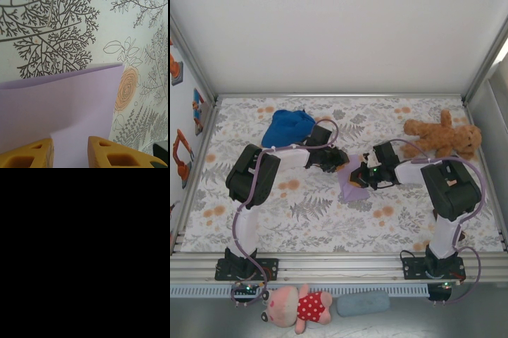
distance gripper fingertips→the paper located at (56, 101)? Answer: 0.028 metres, roughly.
